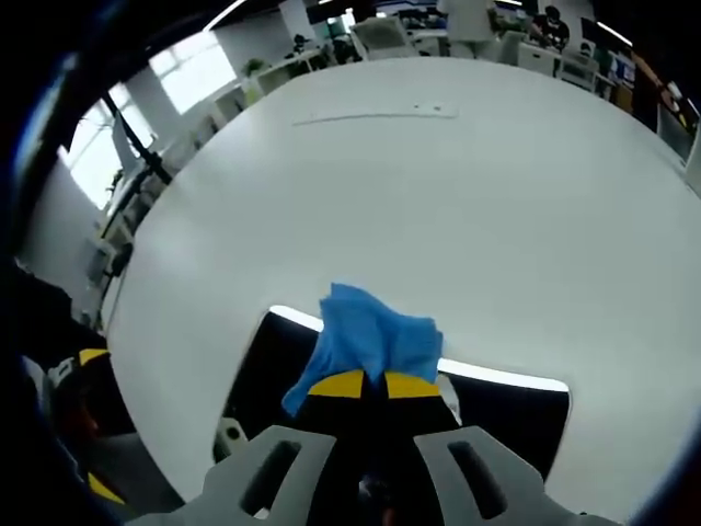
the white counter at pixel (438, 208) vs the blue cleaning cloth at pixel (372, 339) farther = white counter
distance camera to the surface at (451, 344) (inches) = 5.2
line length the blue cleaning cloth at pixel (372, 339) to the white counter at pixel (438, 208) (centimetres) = 12.9
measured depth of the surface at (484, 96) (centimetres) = 29.4
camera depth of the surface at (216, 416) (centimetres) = 13.8
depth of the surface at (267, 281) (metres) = 0.193
